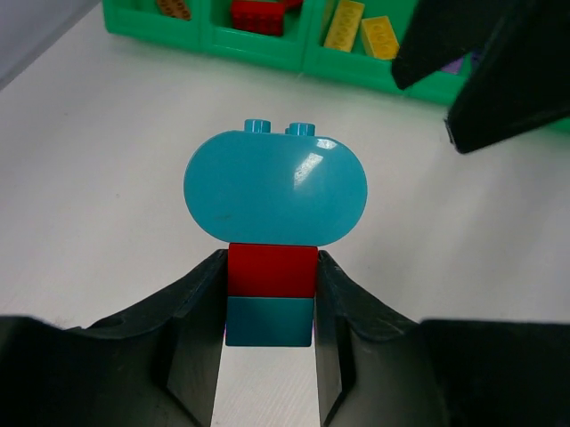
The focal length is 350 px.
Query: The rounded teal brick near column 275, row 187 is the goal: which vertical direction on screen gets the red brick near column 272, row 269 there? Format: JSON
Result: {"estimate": "up"}
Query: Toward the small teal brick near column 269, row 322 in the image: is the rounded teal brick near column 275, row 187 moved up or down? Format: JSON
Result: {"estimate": "down"}
